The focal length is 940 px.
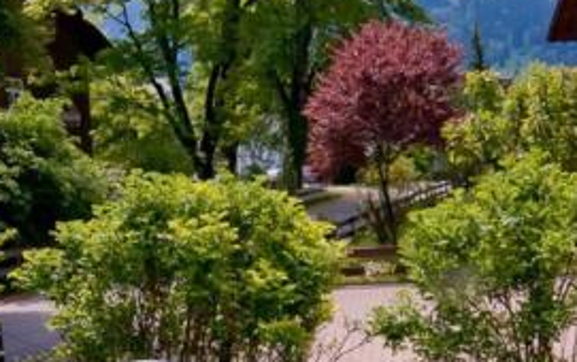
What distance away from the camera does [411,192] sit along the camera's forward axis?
2455 centimetres

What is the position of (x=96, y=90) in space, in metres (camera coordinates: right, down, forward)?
(-5.19, -2.45, 26.45)

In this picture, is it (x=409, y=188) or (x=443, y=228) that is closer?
(x=443, y=228)

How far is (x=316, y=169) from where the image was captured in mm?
23661

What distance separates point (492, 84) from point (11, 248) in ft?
33.1

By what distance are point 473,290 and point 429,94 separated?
1447cm

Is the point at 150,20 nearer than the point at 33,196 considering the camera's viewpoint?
No

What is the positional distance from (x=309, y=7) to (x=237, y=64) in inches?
102

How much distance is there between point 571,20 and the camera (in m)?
32.7

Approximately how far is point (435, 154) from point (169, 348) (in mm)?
16637

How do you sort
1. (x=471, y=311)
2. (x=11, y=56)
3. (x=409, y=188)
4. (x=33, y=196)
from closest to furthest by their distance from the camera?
(x=471, y=311), (x=11, y=56), (x=33, y=196), (x=409, y=188)

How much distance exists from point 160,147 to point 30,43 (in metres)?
12.3

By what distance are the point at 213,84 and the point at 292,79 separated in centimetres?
563

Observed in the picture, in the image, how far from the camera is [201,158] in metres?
26.3

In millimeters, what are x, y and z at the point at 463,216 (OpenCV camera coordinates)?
(1146, 230, 6078)

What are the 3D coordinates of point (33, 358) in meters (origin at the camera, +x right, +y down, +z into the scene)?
(-1.74, 1.22, 6.57)

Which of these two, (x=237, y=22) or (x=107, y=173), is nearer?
(x=107, y=173)

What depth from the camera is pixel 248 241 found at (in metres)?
6.13

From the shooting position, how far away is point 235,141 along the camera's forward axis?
27754 millimetres

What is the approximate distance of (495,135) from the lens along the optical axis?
17285 mm

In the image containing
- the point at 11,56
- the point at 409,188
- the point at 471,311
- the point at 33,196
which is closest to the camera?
the point at 471,311

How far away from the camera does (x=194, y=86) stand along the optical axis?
27.8 m

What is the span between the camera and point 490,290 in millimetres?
5910
